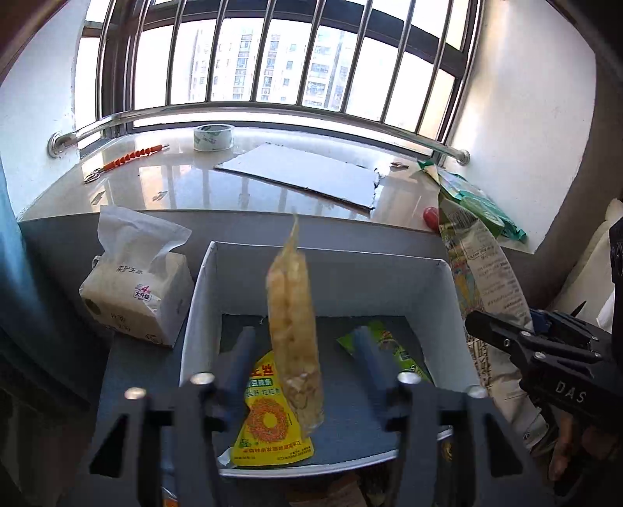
Where in the image can you see a yellow packet?
(273, 429)
Figure out whether the tissue pack or the spot at (148, 177) is nearer the camera. Answer in a sentence.
The nearer one is the tissue pack.
am i right that the spot at (201, 227) is further from camera than the tape roll
Write 1 for yes and 0 for no.
0
Please report the distance between the lens and the spot at (206, 95). Tell me briefly.
0.487 m.
At what distance from the camera does the white open box @ (203, 296) appear? Tell me briefly.
Maybe 0.196 m.
